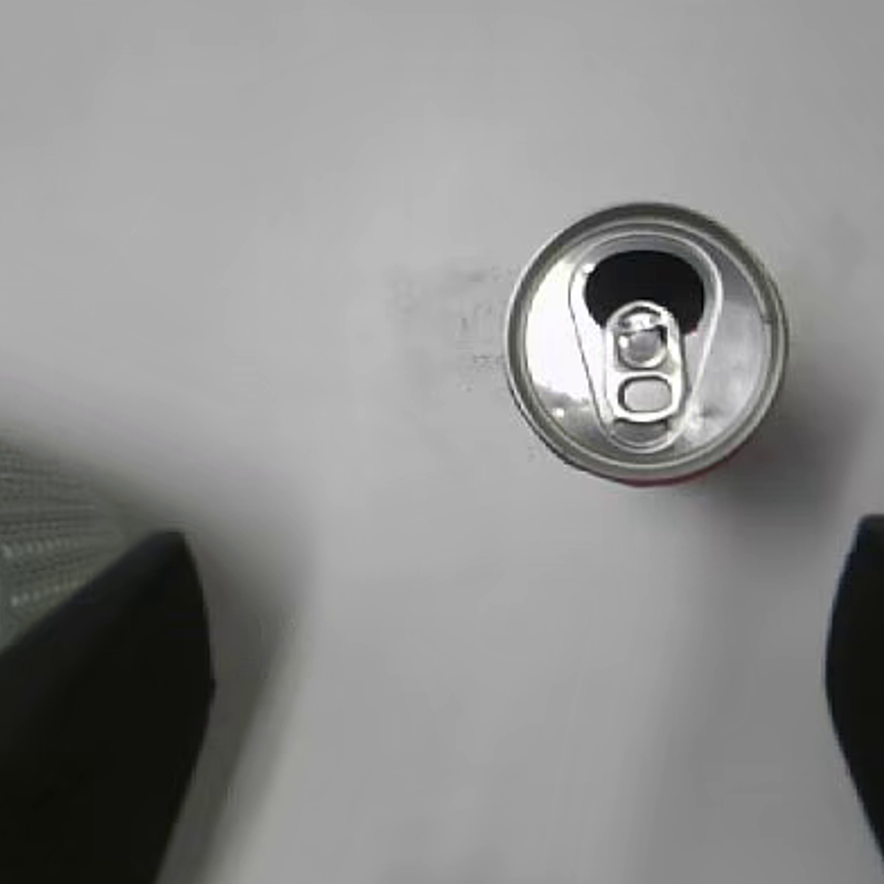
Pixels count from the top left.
(1) What's the horizontal offset of the can from the tool tip in this view, in cm? Round it.
Solution: right by 3
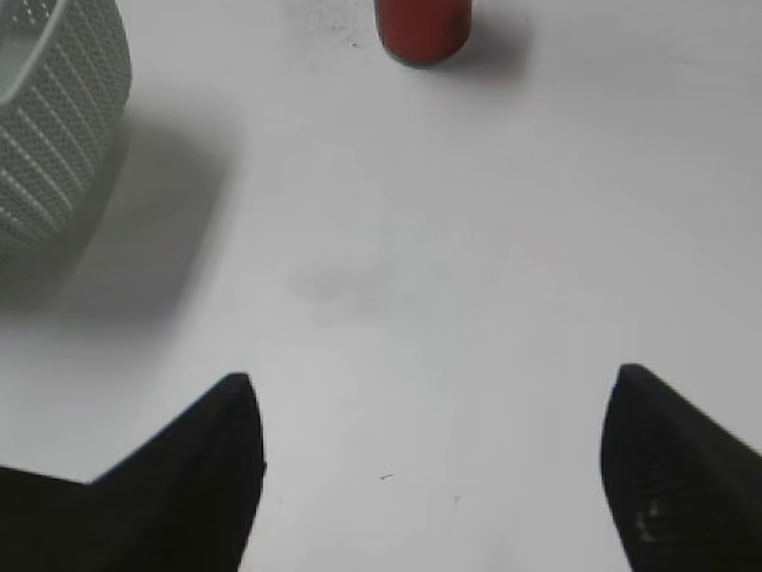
(2) What's the horizontal offset of the basket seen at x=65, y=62 from the tool tip in this view, in cm? Round it.
Solution: left by 14
